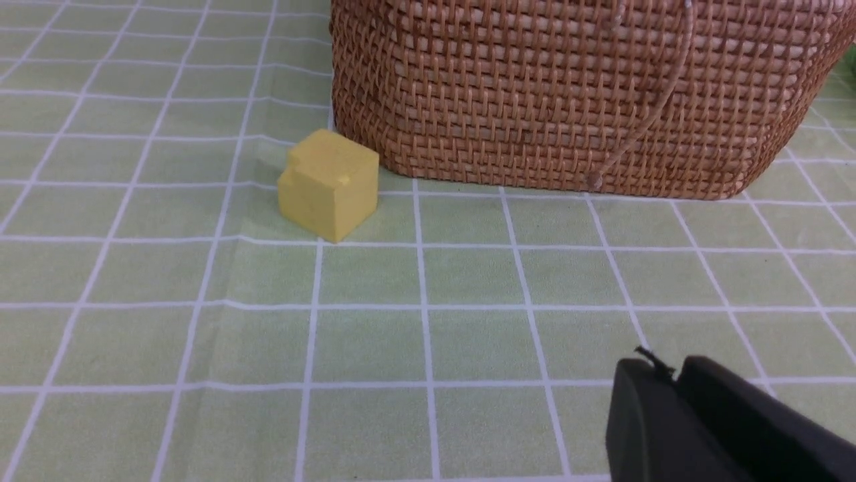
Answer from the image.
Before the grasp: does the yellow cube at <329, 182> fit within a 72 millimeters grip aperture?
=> yep
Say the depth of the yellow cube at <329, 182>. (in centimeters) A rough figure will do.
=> About 27 centimeters from the camera.
